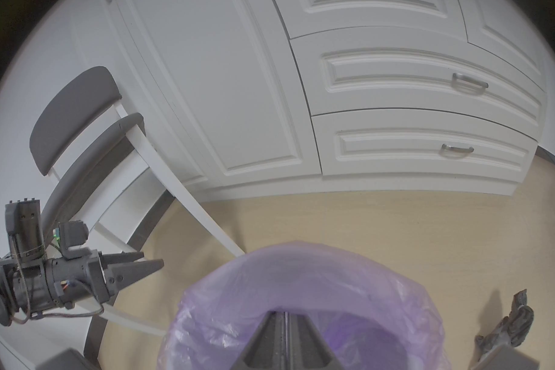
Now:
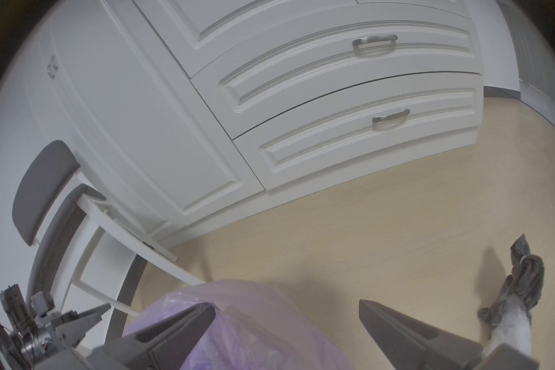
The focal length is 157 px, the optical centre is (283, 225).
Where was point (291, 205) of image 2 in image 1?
[339, 195]
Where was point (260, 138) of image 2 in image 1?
[339, 124]
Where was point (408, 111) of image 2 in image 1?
[472, 149]
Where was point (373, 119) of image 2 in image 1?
[443, 145]
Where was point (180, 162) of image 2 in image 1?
[244, 121]
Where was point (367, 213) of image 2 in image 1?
[411, 226]
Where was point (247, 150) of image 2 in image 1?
[322, 131]
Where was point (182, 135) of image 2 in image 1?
[257, 93]
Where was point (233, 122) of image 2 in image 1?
[320, 99]
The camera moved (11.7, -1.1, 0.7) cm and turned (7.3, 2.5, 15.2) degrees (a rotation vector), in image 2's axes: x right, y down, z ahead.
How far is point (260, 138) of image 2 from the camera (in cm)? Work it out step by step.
In image 1: (339, 124)
Lens distortion: too large to triangulate
Depth by eye: about 36.3 cm
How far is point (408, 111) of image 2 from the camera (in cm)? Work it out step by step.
In image 1: (472, 149)
Lens distortion: too large to triangulate
Depth by eye: about 27.5 cm
